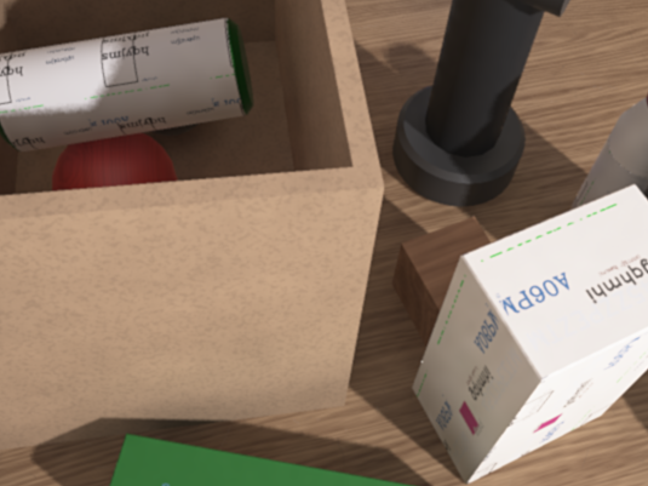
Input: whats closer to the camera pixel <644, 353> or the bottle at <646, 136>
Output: Pixel <644, 353>, by the look of it.
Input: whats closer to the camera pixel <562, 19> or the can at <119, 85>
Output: The can at <119, 85>, by the look of it.
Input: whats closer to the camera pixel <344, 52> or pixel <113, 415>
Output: Pixel <344, 52>, by the look of it.
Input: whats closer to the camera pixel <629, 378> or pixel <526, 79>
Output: Pixel <629, 378>, by the look of it.
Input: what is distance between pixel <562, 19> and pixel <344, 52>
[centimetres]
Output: Around 39.5 centimetres, point to point.
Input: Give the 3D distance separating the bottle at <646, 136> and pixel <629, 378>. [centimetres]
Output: roughly 13.9 centimetres
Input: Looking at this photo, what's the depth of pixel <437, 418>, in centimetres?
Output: I'd estimate 44.8 centimetres.
